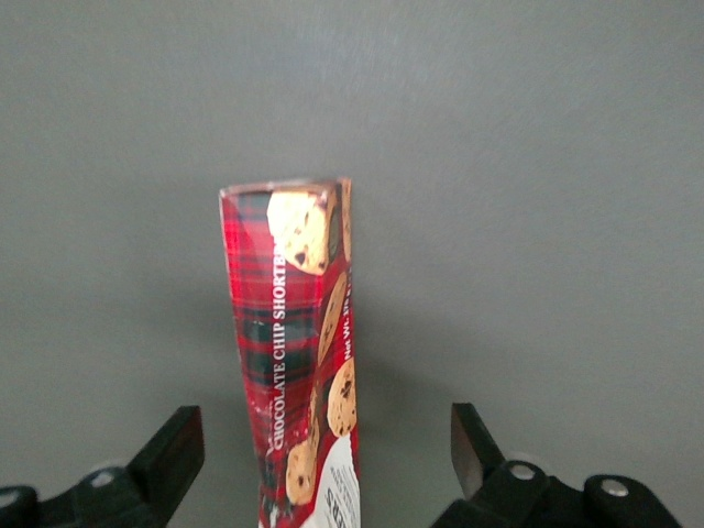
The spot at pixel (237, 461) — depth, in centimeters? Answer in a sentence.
The distance from the camera to the spot at pixel (237, 461) comes out to 27.5cm.
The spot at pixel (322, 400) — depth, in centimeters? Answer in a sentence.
The distance from the camera to the spot at pixel (322, 400) comes out to 21.2cm.
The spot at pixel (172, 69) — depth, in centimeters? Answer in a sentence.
The distance from the camera to the spot at pixel (172, 69) comes out to 22.4cm.
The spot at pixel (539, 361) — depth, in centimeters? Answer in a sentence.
The distance from the camera to the spot at pixel (539, 361) comes out to 25.7cm.
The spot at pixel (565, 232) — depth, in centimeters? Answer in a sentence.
The distance from the camera to the spot at pixel (565, 232) comes out to 24.0cm.
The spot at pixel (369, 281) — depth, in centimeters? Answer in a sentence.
The distance from the camera to the spot at pixel (369, 281) comes out to 24.7cm.
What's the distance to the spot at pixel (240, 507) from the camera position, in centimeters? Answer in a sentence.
Seen from the camera, the spot at pixel (240, 507) lies at a depth of 28.4cm.
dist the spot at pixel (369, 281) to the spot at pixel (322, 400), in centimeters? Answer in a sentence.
The straight-line distance between the spot at pixel (369, 281) and the spot at pixel (322, 400) is 7.2cm.
